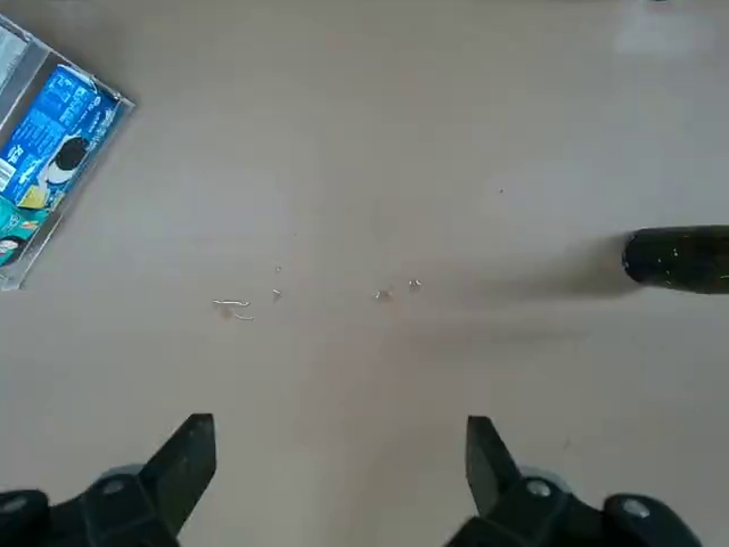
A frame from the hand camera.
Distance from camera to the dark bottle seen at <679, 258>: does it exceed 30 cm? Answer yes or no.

Yes

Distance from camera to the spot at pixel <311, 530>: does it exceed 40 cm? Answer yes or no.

Yes

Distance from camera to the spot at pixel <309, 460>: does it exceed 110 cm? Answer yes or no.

No

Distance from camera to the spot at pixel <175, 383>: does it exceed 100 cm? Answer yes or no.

No

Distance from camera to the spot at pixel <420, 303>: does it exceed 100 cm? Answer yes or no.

No

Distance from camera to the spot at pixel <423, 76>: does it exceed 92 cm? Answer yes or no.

No

